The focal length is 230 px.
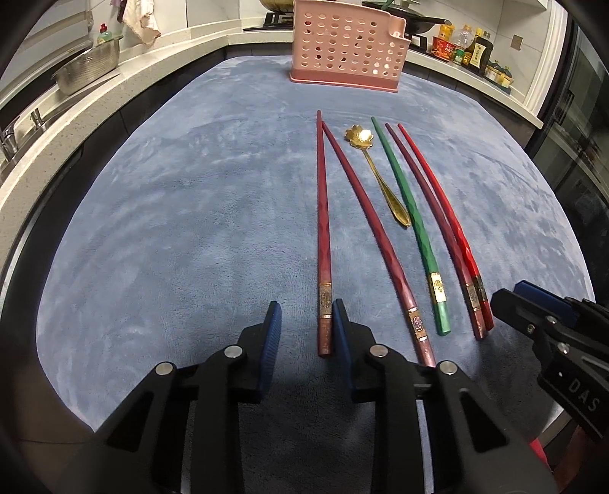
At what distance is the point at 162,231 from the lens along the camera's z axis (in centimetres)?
14.3

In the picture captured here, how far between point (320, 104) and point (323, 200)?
0.171 meters

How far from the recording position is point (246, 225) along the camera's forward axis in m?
0.150

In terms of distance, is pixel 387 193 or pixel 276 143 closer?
pixel 387 193

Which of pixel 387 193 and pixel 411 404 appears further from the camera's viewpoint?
pixel 387 193

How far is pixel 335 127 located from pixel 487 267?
198mm

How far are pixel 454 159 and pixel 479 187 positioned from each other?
0.047 meters

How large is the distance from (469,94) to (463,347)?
0.924m

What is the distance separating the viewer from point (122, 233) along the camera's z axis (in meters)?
0.140

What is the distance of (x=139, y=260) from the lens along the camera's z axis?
130 mm

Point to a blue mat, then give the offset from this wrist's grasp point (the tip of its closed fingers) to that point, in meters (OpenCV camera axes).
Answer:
[190,198], offset (-0.087, -0.071, 0.029)

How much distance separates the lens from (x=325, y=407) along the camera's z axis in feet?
0.315

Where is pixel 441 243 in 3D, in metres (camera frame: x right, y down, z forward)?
(0.100, -0.002, 0.152)

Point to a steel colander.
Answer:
(88, 68)

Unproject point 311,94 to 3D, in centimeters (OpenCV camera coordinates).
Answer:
(0.8, -20.9, 27.3)

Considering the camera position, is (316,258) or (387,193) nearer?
(316,258)

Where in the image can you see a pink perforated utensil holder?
(346, 46)

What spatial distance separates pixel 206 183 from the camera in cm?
16.9

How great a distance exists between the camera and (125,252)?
133 mm

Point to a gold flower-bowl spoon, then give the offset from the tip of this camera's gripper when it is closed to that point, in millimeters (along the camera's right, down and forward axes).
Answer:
[375,167], offset (62, -104, 60)

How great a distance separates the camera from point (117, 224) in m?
0.144
